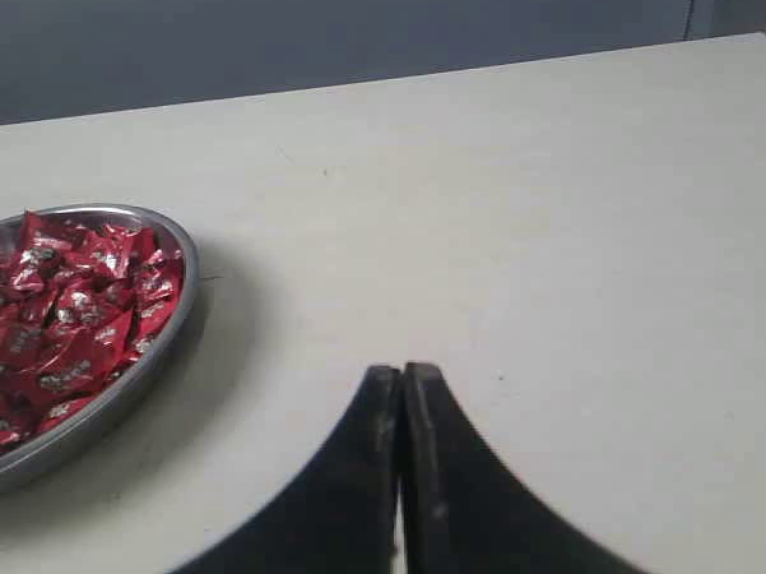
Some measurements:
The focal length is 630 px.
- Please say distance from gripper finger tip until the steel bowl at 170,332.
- 24.8 cm.
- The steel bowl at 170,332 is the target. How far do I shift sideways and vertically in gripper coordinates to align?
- 12.2 cm to the left and 9.0 cm down.
